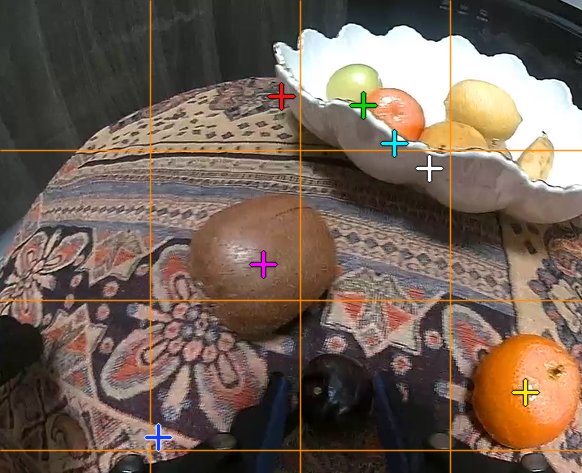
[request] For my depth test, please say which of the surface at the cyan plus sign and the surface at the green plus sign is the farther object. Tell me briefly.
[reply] The surface at the green plus sign is more distant.
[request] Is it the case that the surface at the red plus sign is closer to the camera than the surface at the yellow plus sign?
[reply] No.
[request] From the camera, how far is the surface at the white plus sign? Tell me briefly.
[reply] Estimated at 5.3 in.
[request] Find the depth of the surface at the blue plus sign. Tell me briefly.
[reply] Roughly 4.2 in.
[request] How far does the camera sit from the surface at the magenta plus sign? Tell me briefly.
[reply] Looks like 4.4 in.
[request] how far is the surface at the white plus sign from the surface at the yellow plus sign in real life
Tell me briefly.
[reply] It's about 4.0 in.
